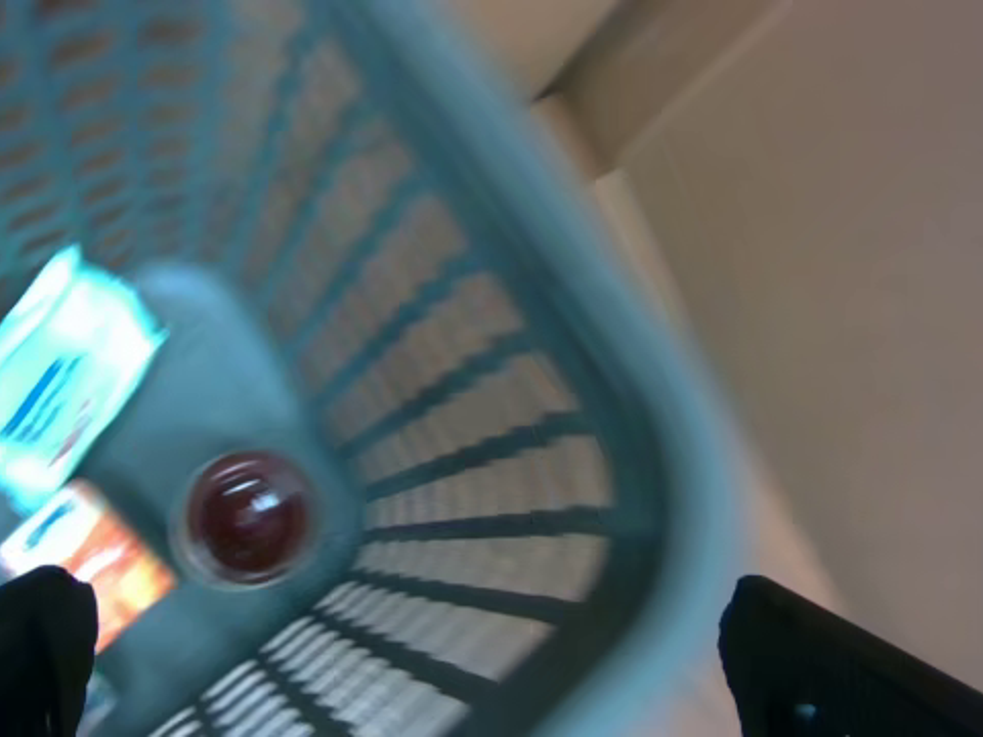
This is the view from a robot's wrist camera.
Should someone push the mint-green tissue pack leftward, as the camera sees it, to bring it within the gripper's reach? No.
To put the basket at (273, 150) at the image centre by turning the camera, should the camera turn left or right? Left.
